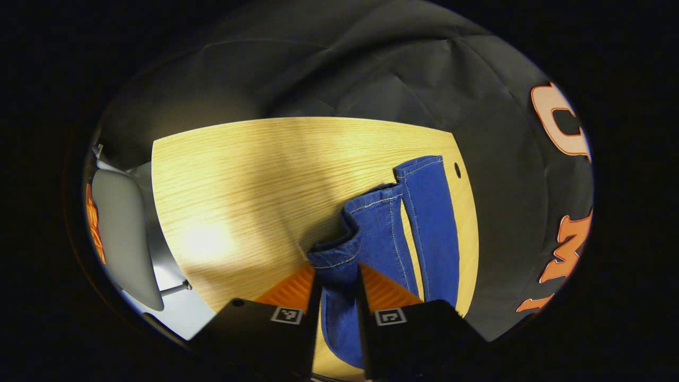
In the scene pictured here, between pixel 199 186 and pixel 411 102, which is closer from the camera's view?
pixel 199 186

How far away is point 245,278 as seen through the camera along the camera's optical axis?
11.2cm

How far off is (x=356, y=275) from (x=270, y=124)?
0.600 ft

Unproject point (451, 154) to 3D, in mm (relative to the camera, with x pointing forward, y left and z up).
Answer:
(448, -361, 150)

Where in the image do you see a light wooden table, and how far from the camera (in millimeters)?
(238, 180), 128 millimeters

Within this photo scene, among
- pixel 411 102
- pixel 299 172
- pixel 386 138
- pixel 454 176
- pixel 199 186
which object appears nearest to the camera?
pixel 199 186

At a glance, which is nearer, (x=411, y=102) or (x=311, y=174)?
(x=311, y=174)

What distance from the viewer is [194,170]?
105 mm

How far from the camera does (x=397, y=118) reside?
67.5 cm

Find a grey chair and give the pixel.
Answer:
[124, 233]

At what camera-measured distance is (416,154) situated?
30.0 cm

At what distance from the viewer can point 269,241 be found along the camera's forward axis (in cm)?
13.3

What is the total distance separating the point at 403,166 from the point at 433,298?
0.327 meters

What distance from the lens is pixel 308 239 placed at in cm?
15.4

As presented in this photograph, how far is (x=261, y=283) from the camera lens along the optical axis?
118 mm

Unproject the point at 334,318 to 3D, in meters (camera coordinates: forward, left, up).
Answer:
(0.125, 0.004, -0.139)

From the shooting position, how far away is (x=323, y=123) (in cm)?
19.0

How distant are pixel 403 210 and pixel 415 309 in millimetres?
195

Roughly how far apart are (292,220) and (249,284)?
0.258 ft
